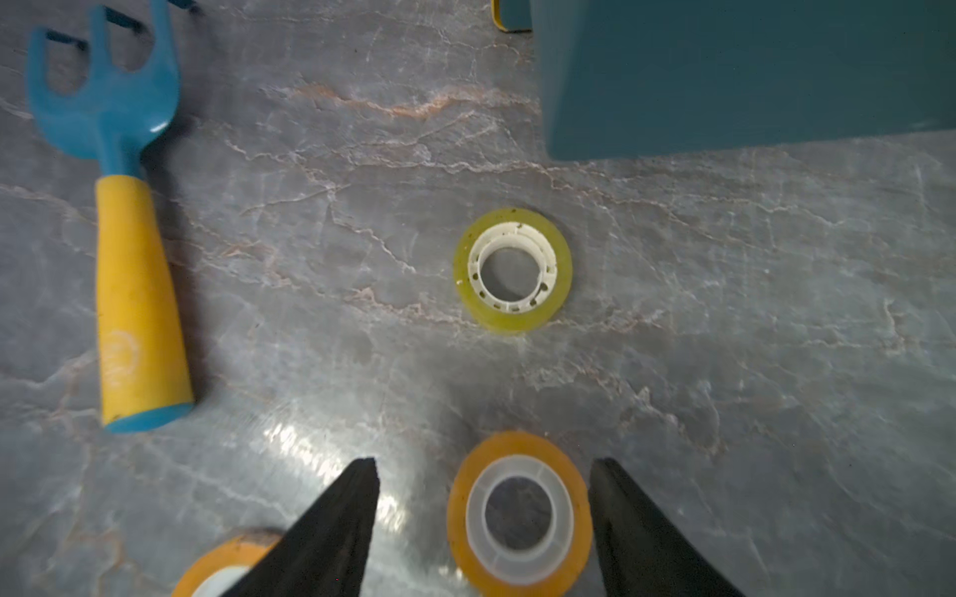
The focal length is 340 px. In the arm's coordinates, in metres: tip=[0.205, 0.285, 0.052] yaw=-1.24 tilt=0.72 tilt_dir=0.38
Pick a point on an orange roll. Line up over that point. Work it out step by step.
Orange roll: at (519, 511)
Going straight down, the gripper lands at: (484, 456)
Gap right in the image: about 0.012 m
Gap up in the image: about -0.019 m
Image right, in the arm's axes = (cos(yaw), sin(yaw)) = (cos(-1.24), sin(-1.24)) = (0.325, -0.946)
Image up, in the arm's axes = (-sin(yaw), cos(yaw)) = (0.946, 0.325)
Move = gap right * image right + gap up * image up = 0.012 * (0.325, -0.946) + (-0.019) * (0.946, 0.325) = (-0.014, -0.018) m
Goal = tip + move = (0.205, 0.285) + (-0.014, -0.018) = (0.191, 0.267) m
Distance to move = sqrt((-0.014)^2 + (-0.018)^2) = 0.023 m
Lined up before moving (within 0.02 m)? 0.023 >= 0.02, so no
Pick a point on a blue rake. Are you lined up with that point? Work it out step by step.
Blue rake: at (138, 289)
Going straight down, the gripper lands at: (484, 456)
Gap right in the image: about -0.141 m
Gap up in the image: about 0.058 m
Image right, in the arm's axes = (cos(yaw), sin(yaw)) = (cos(-1.24), sin(-1.24)) = (0.325, -0.946)
Image up, in the arm's axes = (-sin(yaw), cos(yaw)) = (0.946, 0.325)
Move = gap right * image right + gap up * image up = -0.141 * (0.325, -0.946) + 0.058 * (0.946, 0.325) = (0.009, 0.152) m
Goal = tip + move = (0.205, 0.285) + (0.009, 0.152) = (0.214, 0.437) m
Distance to move = sqrt(0.009^2 + 0.152^2) = 0.152 m
Lined up (within 0.02 m)? 0.152 >= 0.02, so no
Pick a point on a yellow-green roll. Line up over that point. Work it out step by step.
Yellow-green roll: at (511, 272)
Going straight down, the gripper lands at: (484, 456)
Gap right in the image: about 0.010 m
Gap up in the image: about 0.070 m
Image right, in the arm's axes = (cos(yaw), sin(yaw)) = (cos(-1.24), sin(-1.24)) = (0.325, -0.946)
Image up, in the arm's axes = (-sin(yaw), cos(yaw)) = (0.946, 0.325)
Move = gap right * image right + gap up * image up = 0.010 * (0.325, -0.946) + 0.070 * (0.946, 0.325) = (0.069, 0.013) m
Goal = tip + move = (0.205, 0.285) + (0.069, 0.013) = (0.274, 0.298) m
Distance to move = sqrt(0.069^2 + 0.013^2) = 0.070 m
Lined up before moving (within 0.02 m)? 0.070 >= 0.02, so no
